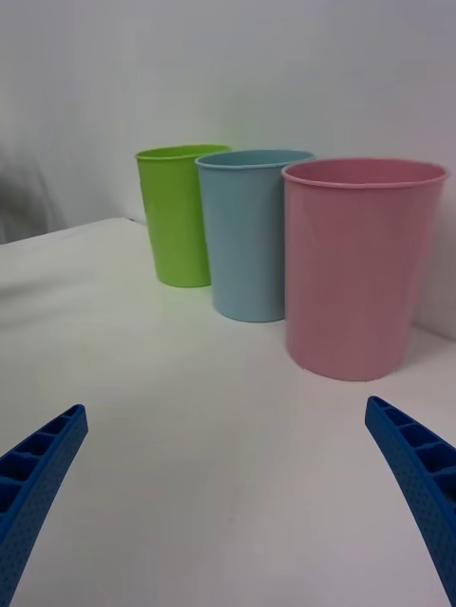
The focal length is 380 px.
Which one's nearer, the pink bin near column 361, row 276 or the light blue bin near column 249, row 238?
the pink bin

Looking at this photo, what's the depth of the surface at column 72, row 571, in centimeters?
26.6 centimeters

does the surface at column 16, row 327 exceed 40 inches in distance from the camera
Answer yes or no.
no

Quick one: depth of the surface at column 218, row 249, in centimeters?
52.1 centimeters

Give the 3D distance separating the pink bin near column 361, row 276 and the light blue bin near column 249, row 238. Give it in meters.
0.168 meters

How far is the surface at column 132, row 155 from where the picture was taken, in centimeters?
96.0 centimeters

